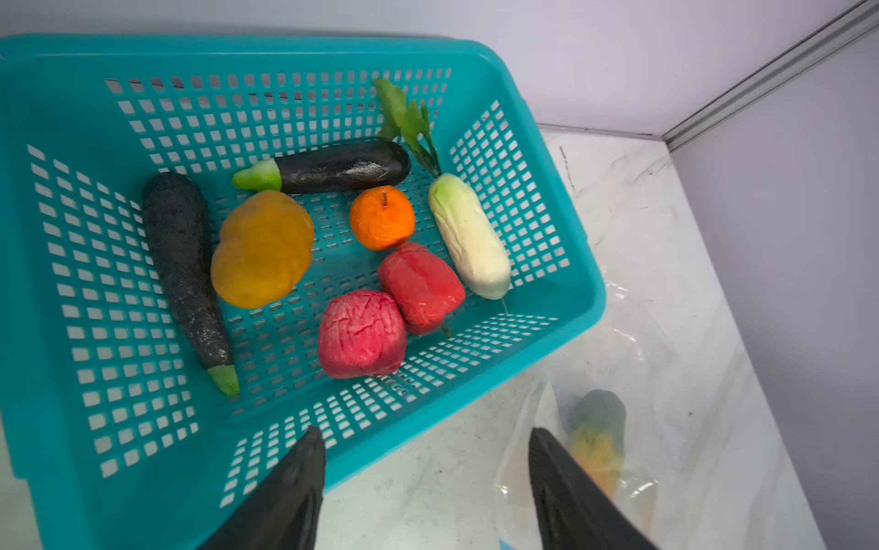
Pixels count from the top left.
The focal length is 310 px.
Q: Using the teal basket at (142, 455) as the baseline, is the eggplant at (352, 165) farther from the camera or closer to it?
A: farther
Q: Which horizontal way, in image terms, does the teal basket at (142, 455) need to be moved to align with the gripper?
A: right
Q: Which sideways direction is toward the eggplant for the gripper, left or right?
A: left
